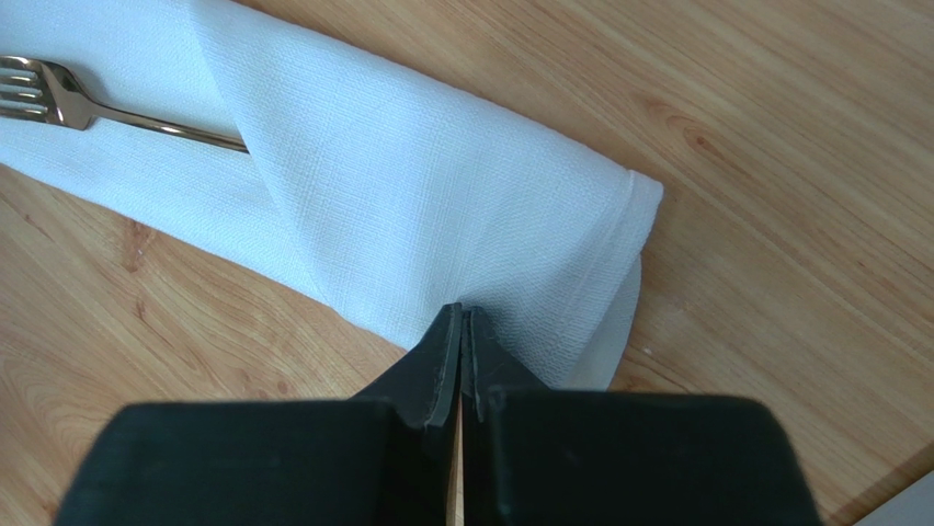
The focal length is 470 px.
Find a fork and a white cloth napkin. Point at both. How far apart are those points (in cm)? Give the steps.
Fork: pixel (43, 93), depth ≈ 17.1 cm
White cloth napkin: pixel (410, 202), depth ≈ 14.2 cm
Gap in the image plane ≈ 14.4 cm
Depth gap = 17.1 − 14.2 = 2.9 cm
Straight-line distance = √(gap in the image plane² + depth gap²) = √(14.4² + 2.9²) = 14.7 cm
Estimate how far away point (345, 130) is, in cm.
14.4
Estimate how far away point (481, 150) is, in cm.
13.4
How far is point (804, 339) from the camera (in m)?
0.13
